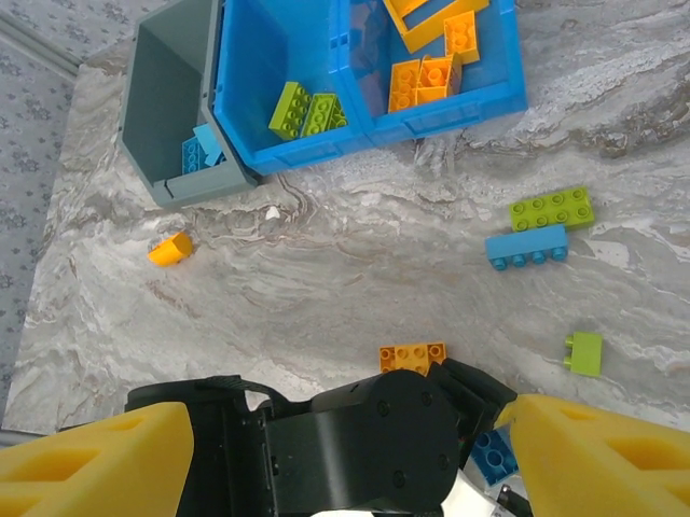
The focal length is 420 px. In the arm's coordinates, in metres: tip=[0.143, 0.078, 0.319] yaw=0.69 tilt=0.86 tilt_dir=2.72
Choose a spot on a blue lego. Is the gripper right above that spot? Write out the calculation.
Blue lego: at (526, 248)
Spot straight below the gripper: (517, 394)
Offset right in the image: about 0.026 m
Offset up in the image: about 0.116 m
Image right, in the arm's axes = (cos(yaw), sin(yaw)) = (cos(0.69), sin(0.69)) = (0.771, 0.637)
Image up, in the arm's axes = (-sin(yaw), cos(yaw)) = (-0.637, 0.771)
Move = offset right * image right + offset up * image up = 0.026 * (0.771, 0.637) + 0.116 * (-0.637, 0.771) = (-0.054, 0.106) m
New position = tip + move = (0.143, 0.078) + (-0.054, 0.106) = (0.089, 0.184) m
Length of the move = sqrt((-0.054)^2 + 0.106^2) = 0.119 m
Lined up (within 0.02 m)? 0.119 >= 0.02, so no
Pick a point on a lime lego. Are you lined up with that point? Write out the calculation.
Lime lego: at (550, 207)
Spot straight below the gripper: (517, 394)
Offset right in the image: about 0.049 m
Offset up in the image: about 0.152 m
Image right, in the arm's axes = (cos(yaw), sin(yaw)) = (cos(0.69), sin(0.69)) = (0.771, 0.637)
Image up, in the arm's axes = (-sin(yaw), cos(yaw)) = (-0.637, 0.771)
Move = offset right * image right + offset up * image up = 0.049 * (0.771, 0.637) + 0.152 * (-0.637, 0.771) = (-0.059, 0.148) m
New position = tip + move = (0.143, 0.078) + (-0.059, 0.148) = (0.084, 0.226) m
Length of the move = sqrt((-0.059)^2 + 0.148^2) = 0.159 m
Lined up (within 0.02 m)? 0.159 >= 0.02, so no
